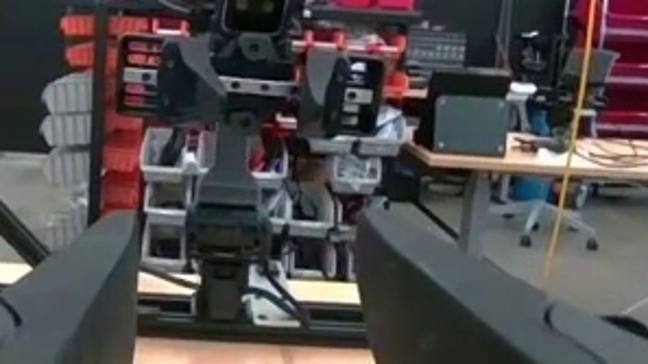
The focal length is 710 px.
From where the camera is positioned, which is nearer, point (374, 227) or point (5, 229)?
point (374, 227)

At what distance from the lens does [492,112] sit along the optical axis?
241.3 centimetres

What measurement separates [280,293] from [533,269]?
301.1cm

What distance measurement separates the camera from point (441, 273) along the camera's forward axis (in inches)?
3.36

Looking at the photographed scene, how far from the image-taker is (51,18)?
4018 mm

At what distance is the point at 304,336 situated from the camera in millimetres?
765

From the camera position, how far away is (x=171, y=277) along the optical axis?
848 mm

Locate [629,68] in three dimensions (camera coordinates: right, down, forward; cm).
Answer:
(189.2, -74.0, 489.5)

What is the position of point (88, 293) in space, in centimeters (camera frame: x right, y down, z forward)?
(-2.5, 1.2, 7.4)

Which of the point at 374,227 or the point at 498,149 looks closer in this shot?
the point at 374,227

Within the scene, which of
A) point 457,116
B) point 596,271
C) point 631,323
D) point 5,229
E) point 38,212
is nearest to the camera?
point 5,229

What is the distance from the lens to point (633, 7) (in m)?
4.996

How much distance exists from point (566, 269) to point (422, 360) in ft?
12.457

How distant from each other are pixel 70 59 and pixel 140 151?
0.603 m

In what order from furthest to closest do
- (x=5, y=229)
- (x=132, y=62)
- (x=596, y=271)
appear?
(x=596, y=271)
(x=5, y=229)
(x=132, y=62)

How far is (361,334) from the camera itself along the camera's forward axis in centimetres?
77.6

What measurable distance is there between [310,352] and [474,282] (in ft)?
2.265

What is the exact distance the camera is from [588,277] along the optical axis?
3604 mm

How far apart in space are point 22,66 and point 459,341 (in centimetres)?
448.2

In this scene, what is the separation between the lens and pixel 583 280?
3565 mm

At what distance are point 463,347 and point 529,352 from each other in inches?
0.41

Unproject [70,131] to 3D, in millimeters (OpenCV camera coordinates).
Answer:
(-1017, -197, 2700)

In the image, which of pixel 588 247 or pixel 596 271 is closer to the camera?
pixel 596 271
